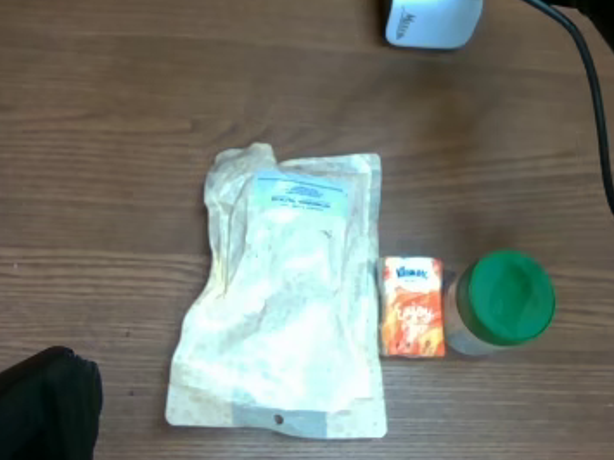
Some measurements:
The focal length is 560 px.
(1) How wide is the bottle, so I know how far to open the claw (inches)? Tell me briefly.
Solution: It's about 3.2 in across.
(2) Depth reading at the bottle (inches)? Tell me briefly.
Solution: The bottle sits about 15.4 in away.
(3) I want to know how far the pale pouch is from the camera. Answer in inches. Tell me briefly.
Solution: About 15.9 in.
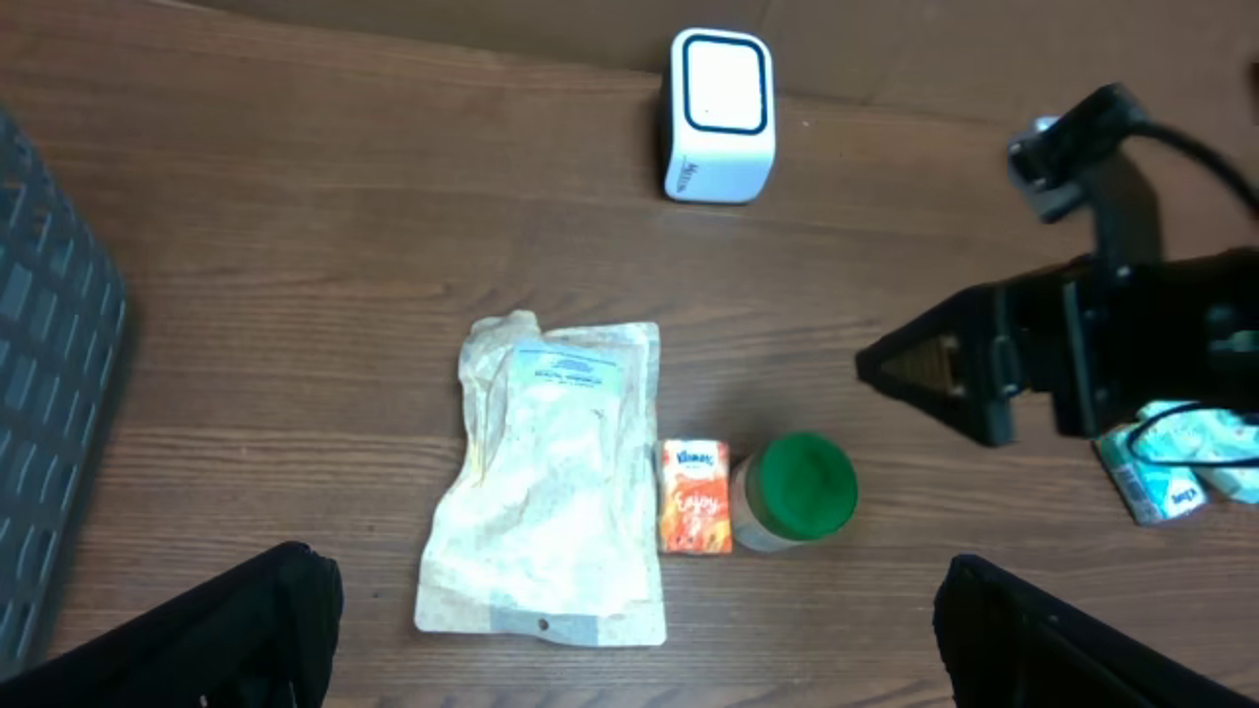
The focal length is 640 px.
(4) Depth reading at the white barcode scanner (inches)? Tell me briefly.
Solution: The white barcode scanner sits about 20.8 in away.
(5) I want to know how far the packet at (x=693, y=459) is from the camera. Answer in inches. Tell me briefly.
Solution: About 17.4 in.
